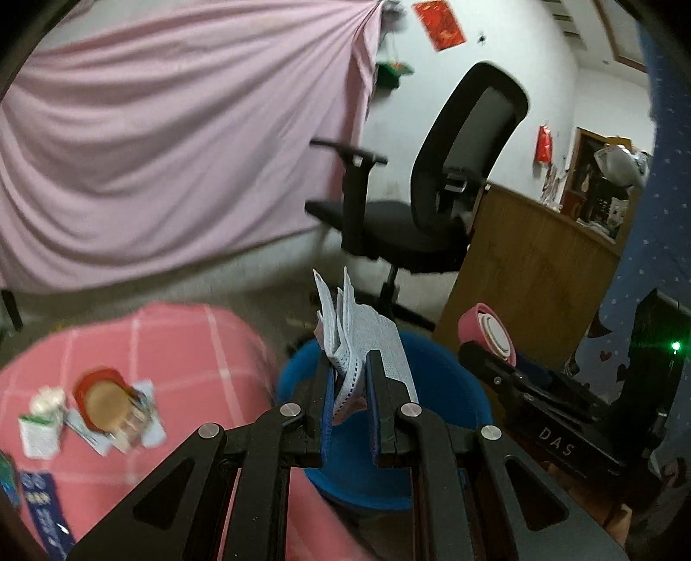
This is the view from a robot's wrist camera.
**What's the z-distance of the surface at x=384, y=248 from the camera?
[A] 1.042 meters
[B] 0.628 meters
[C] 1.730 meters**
B

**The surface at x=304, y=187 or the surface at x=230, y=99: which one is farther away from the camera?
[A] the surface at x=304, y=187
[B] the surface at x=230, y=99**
A

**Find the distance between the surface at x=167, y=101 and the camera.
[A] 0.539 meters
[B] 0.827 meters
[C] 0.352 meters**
A

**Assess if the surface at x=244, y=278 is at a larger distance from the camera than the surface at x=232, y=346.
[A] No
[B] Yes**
B

